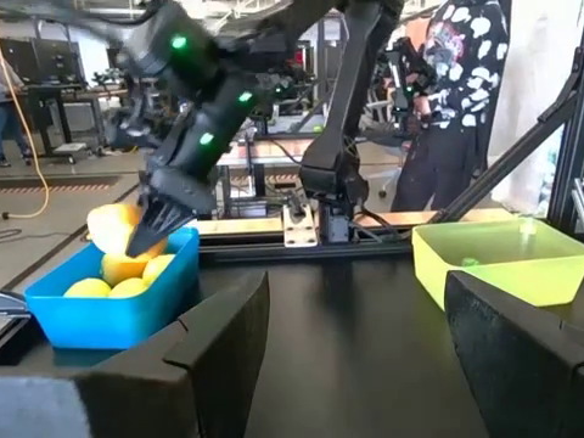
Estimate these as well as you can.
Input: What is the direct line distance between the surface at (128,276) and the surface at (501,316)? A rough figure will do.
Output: 19 inches
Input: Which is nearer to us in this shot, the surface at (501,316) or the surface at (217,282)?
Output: The surface at (501,316)
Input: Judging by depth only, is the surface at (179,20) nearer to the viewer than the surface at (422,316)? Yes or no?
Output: Yes
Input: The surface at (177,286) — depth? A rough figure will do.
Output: 18 inches
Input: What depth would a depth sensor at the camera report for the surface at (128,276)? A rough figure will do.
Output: 19 inches
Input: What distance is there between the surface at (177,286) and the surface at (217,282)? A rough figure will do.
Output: 3 inches
